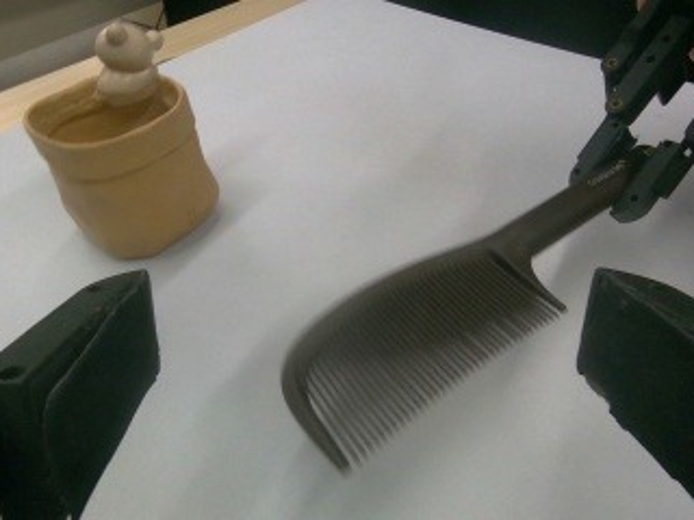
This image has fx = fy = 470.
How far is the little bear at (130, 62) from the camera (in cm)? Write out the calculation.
Real size ≈ 2.5 cm
Edges: (100, 62), (152, 62)
Apparent size = 152 − 100 = 52 px
Depth = focal length × real size / apparent size = 470 × 2.5 / 52 = 22.6 cm
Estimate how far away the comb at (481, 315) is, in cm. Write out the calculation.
Real size ≈ 4.3 cm
Edges: (438, 257), (505, 347)
Apparent size = √((505 − 438)² + (347 − 257)²) = 112 px
Depth = focal length × real size / apparent size = 470 × 4.3 / 112 = 18.0 cm
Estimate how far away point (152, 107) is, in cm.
26.2
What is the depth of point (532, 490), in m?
0.187
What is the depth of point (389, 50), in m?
0.461
